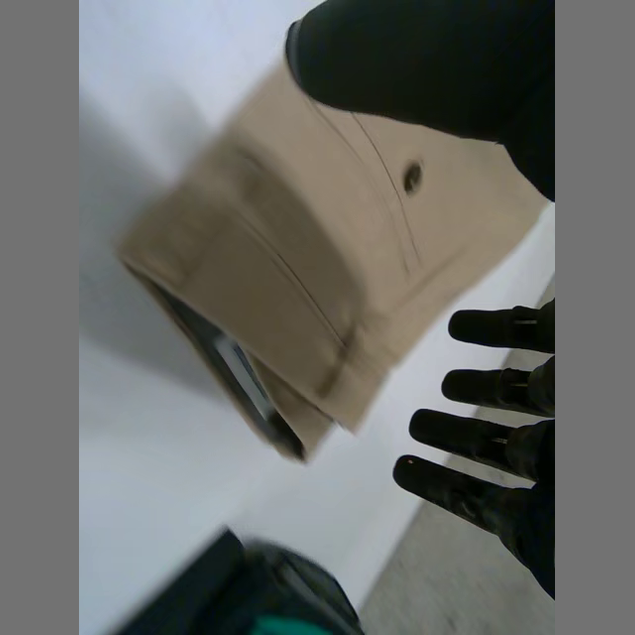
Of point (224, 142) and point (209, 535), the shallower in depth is point (224, 142).
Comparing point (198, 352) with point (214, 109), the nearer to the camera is point (214, 109).
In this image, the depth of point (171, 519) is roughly 22.6 centimetres.
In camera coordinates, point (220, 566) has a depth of 25.2 centimetres.
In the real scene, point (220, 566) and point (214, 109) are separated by 26.7 centimetres, point to point.
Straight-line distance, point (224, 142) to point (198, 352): 10.0 centimetres.
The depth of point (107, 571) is 20.6 centimetres.
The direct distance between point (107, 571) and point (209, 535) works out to 6.4 centimetres.
